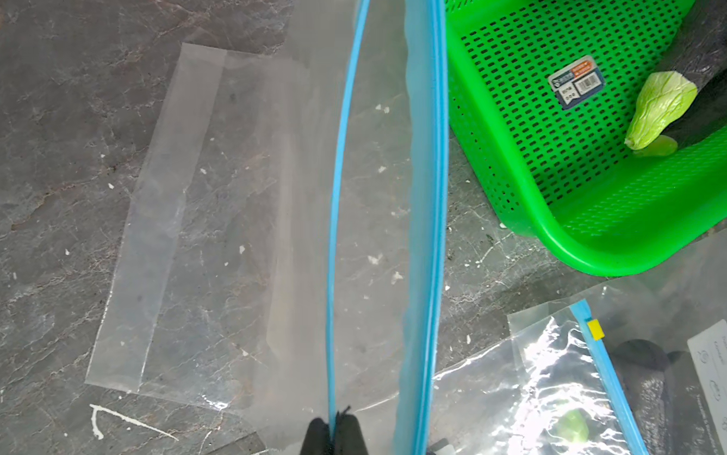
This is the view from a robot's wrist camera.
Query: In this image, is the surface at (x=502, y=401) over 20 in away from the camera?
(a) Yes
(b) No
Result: (b)
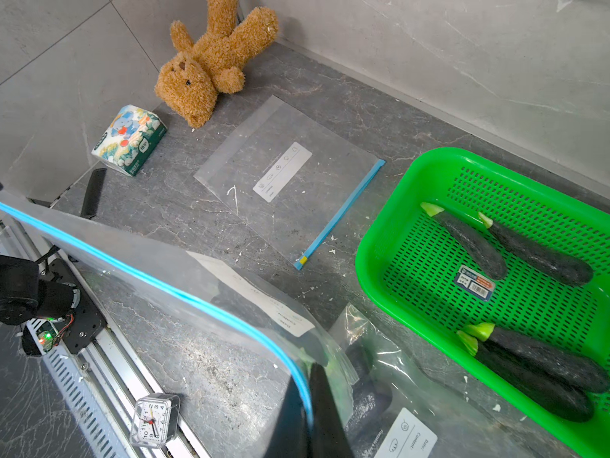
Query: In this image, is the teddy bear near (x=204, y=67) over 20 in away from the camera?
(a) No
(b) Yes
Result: (b)
